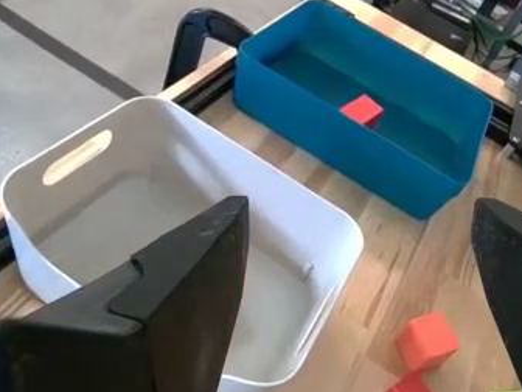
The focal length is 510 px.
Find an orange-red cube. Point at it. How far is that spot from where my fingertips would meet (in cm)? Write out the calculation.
Where the fingertips would meet: at (371, 223), depth ≈ 11.0 cm
Orange-red cube: at (426, 339), depth ≈ 36.1 cm
Ahead = object depth - fingertip depth = 36.1 - 11.0 = 25.1 cm
Right of the fingertips ≈ 6.3 cm
Down from the fingertips ≈ 12.8 cm
Distance = √(ahead² + right² + down²) = √(25.1² + 6.3² + 12.8²) = 28.9 cm
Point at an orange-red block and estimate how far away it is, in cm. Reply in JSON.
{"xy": [412, 388], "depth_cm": 35.2}
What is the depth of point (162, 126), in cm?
37.7
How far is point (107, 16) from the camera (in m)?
2.00
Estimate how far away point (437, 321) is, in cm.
37.5
